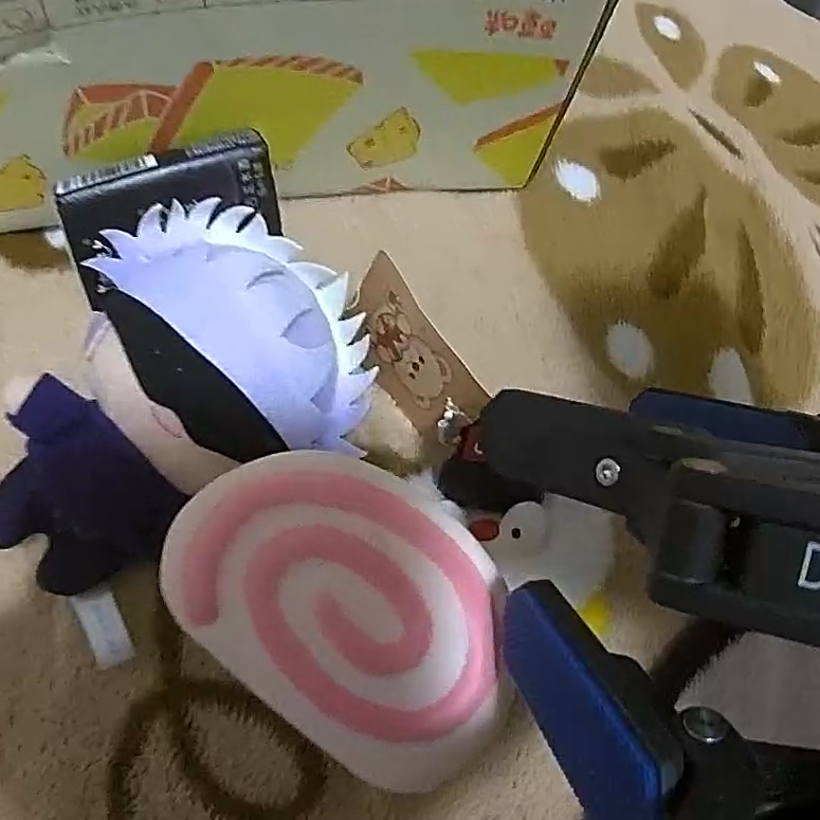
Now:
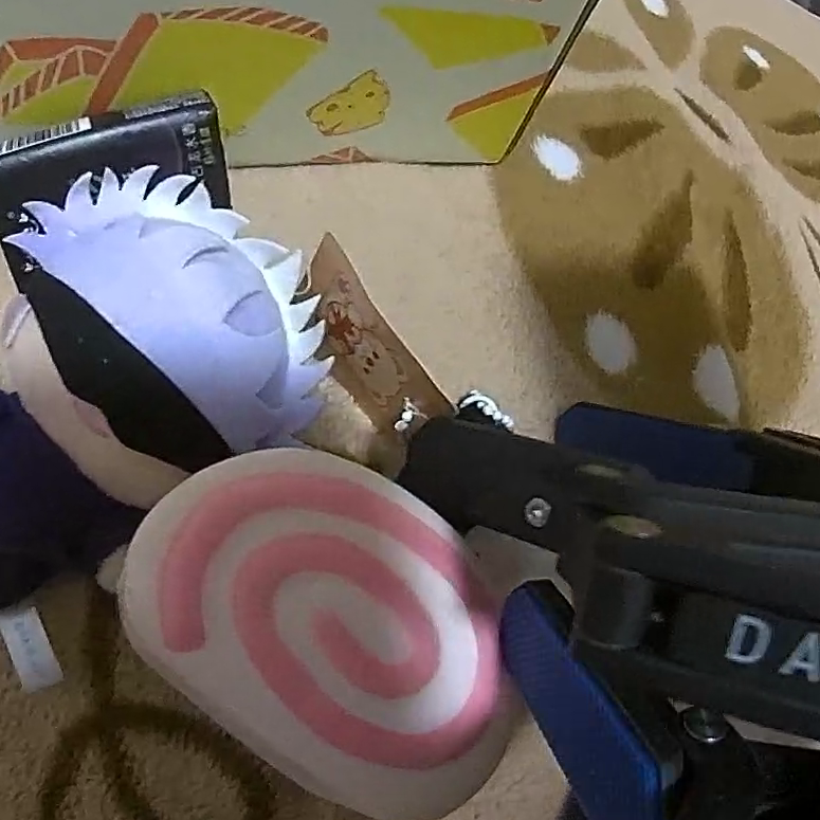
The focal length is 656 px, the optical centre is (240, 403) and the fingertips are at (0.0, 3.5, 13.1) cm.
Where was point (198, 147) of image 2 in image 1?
[252, 180]
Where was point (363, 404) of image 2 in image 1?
[405, 407]
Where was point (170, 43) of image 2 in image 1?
[224, 88]
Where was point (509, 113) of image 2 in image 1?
[529, 141]
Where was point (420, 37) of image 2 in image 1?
[444, 76]
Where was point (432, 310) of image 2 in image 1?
[465, 323]
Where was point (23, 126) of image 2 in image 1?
[94, 162]
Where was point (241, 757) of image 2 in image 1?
[289, 727]
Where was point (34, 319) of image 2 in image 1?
[114, 333]
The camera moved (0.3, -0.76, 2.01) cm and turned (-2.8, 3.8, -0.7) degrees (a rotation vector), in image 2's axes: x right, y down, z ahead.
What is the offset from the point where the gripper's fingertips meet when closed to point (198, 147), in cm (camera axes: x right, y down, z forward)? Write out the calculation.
Same point in image 1: (252, 180)
Lens distortion: too large to triangulate
Depth ≈ 15.9 cm
Right of the camera ≈ -1.1 cm
Down from the camera ≈ -6.6 cm
From the fingertips = (right, down, depth) - fingertips = (-1.1, -6.6, 15.9) - (0.0, 3.5, 13.1) = (-1.1, -10.1, 2.8) cm
Between the fingers? no
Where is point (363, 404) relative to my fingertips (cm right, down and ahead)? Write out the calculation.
Same point in image 1: (405, 407)
Lens distortion: small
Without the rotation = (405, 407) rotated by (2.8, -3.8, 0.7) degrees = (360, 377)
Shift in y = 377 - 404 = -27 px
Pixels from centre = 377 - 403 = -26 px
Depth = (focal length · move down - pixels from centre · move ahead) / shift = (656 · (-0.76) - (-26) · 2.01) / (-27) = (-498.56 - (-52.26)) / (-27) = -446.3 / (-27) = 16.5 cm
Right of the camera = (x - centre x) · depth / focal length = (363 - 240) · 16.5 / 656 = 3.1 cm
Down from the camera = (y - centre y) · depth / focal length = (404 - 403) · 16.5 / 656 = 0.0 cm
From the fingertips = (right, down, depth) - fingertips = (3.1, 0.0, 16.5) - (0.0, 3.5, 13.1) = (3.1, -3.5, 3.4) cm
Between the fingers? no
